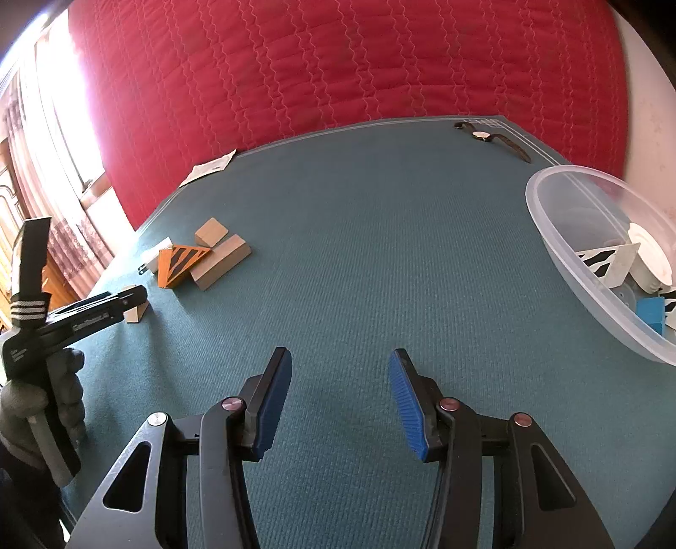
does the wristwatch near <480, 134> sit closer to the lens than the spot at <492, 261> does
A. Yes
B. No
B.
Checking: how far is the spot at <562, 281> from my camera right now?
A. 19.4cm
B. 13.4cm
B.
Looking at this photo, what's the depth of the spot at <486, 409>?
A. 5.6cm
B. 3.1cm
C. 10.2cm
C.
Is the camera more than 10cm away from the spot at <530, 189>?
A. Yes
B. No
A.
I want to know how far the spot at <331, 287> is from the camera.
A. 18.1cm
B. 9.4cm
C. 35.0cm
A.
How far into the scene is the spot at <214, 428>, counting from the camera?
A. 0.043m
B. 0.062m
B.
